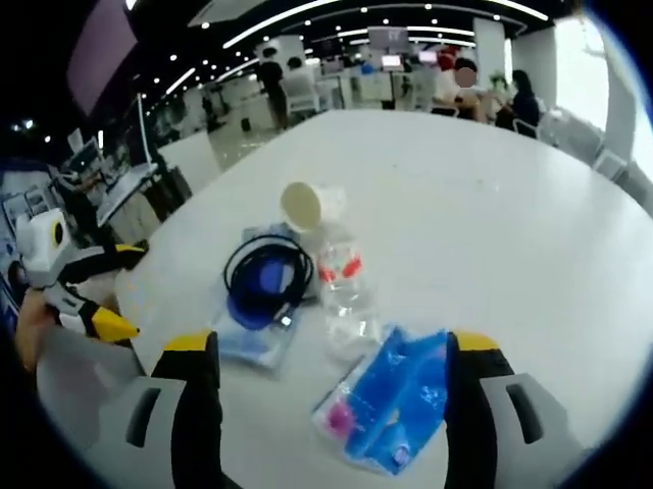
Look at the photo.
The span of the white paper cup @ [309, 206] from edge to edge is 58 millimetres.
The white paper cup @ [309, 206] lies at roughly 274 millimetres from the camera.
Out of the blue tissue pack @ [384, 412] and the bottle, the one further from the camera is the bottle.
